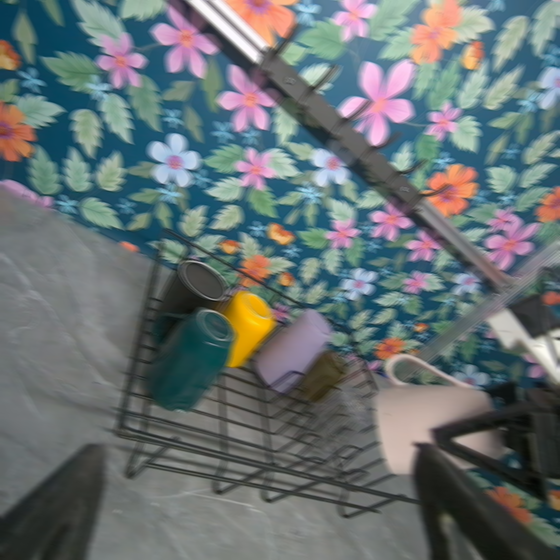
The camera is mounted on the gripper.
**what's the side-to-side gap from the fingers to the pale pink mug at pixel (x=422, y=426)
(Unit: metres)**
right 0.161

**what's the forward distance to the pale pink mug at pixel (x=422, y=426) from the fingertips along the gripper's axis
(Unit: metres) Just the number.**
0.151

